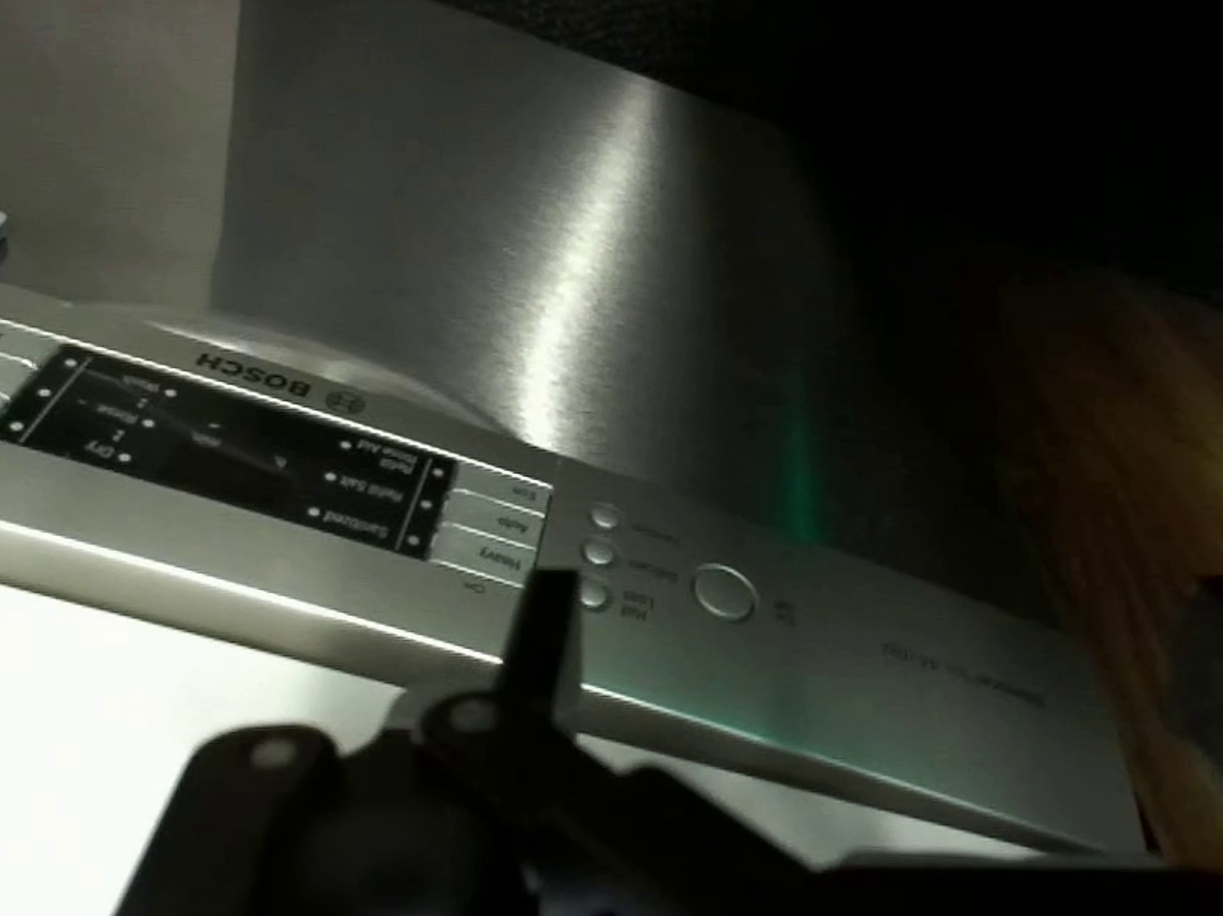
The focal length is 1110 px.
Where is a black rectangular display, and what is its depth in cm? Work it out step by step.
Pixel: (106, 412)
Endpoints: (25, 389), (439, 507)
Size in the image = √((439 − 25)² + (507 − 389)²) = 430 px
Actual size ≈ 11.9 cm
Distance = focal length × actual size ÷ size in the image = 1110 × 11.9 ÷ 430 = 30.7 cm
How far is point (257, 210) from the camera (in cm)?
47.8
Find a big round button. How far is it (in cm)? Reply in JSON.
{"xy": [723, 590], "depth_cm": 34.5}
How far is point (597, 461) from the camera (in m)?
0.403
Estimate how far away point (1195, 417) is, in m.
0.715
